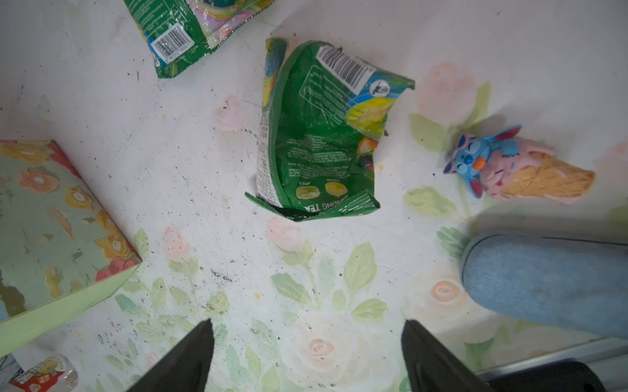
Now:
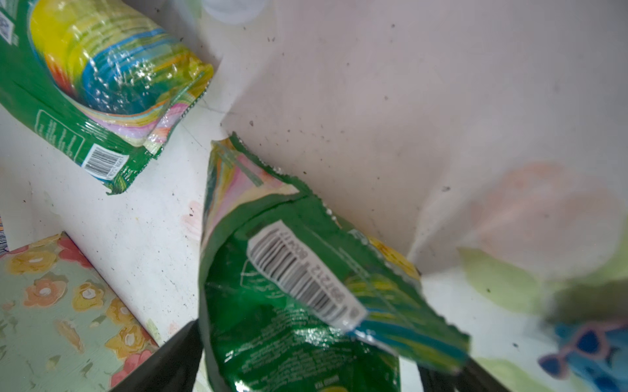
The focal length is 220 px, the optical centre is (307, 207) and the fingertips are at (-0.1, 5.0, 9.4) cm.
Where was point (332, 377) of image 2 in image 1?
[335, 179]
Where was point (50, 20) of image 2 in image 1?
out of view
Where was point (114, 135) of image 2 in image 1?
[195, 19]
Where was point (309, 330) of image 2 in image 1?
[322, 153]
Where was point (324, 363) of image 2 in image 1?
[331, 173]
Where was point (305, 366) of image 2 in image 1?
[320, 171]
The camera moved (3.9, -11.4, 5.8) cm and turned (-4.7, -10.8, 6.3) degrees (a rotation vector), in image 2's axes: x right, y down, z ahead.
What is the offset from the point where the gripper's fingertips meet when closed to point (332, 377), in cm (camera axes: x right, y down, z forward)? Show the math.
Same point in image 1: (335, 179)
Lens distortion: small
With the camera's turn undone = (335, 179) rotated by (4.7, 10.8, -6.3) degrees = (375, 153)
Parallax in y = 153 − 377 = -224 px
Pixels from centre = 153 − 207 = -54 px
Depth = (focal length × move down − pixels from centre × move ahead) ÷ parallax = (220 × (-11.4) − (-54) × 5.8) ÷ (-224) = (-2508 − (-313.2)) ÷ (-224) = -2194.8 ÷ (-224) = 9.8 cm
Right of the camera ≈ 1.1 cm
Down from the camera ≈ 7.1 cm
From the fingertips = (right, down, depth) − fingertips = (1.1, 7.1, 9.8) − (-0.1, 5.0, 9.4) = (1.2, 2.1, 0.4) cm
Between the fingers? no
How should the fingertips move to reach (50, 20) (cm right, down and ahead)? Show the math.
Same point in image 1: out of view, so can't triangulate
Depth by eye ≈ 9.1 cm
Right of the camera ≈ -10.5 cm
Down from the camera ≈ -7.3 cm
From the fingertips = (right, down, depth) − fingertips = (-10.5, -7.3, 9.1) − (-0.1, 5.0, 9.4) = (-10.4, -12.3, -0.3) cm
Between the fingers? no
